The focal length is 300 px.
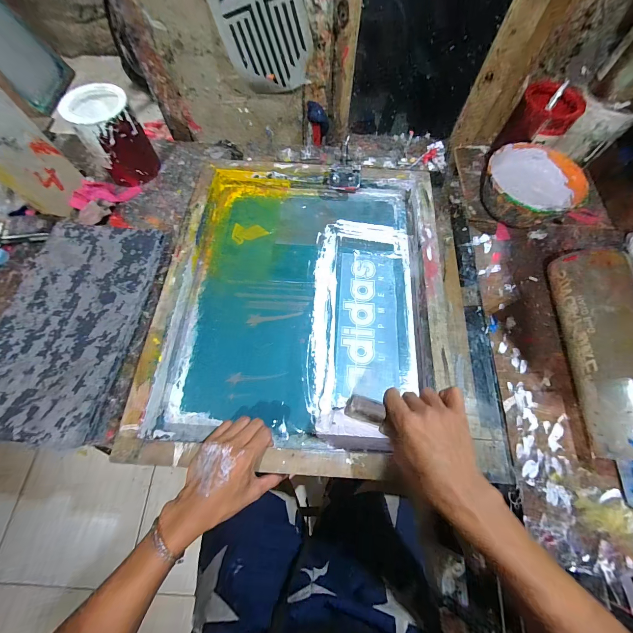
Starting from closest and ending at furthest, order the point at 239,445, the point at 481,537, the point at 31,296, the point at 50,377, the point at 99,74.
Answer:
the point at 481,537, the point at 239,445, the point at 50,377, the point at 31,296, the point at 99,74

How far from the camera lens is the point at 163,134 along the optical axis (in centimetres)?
88.5

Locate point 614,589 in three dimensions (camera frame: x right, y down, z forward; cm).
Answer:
(37.8, 34.6, 37.7)

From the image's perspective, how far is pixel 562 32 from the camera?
20.20 inches

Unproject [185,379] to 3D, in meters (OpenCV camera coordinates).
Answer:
(-0.205, 0.098, 0.464)

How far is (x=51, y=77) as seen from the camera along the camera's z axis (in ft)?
5.065

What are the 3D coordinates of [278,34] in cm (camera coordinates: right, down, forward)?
(-6.8, -50.7, 53.3)

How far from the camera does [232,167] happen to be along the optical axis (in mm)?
594

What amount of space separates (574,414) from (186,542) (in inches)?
22.34

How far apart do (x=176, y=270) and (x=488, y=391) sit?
0.546m

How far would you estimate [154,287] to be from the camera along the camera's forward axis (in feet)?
1.743

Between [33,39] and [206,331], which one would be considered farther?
[33,39]

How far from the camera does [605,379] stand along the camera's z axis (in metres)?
0.418

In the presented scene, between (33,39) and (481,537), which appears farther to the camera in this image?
(33,39)

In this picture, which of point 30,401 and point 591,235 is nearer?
point 30,401

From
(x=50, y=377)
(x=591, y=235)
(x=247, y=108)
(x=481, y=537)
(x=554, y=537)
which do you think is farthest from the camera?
(x=247, y=108)

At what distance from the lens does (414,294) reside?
528mm

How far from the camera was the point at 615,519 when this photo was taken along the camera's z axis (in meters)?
0.405

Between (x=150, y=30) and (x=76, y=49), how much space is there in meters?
1.898

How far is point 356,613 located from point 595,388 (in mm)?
440

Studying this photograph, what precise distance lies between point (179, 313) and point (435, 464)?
419 millimetres

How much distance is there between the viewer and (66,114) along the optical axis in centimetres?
50.9

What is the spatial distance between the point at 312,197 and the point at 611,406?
592 millimetres
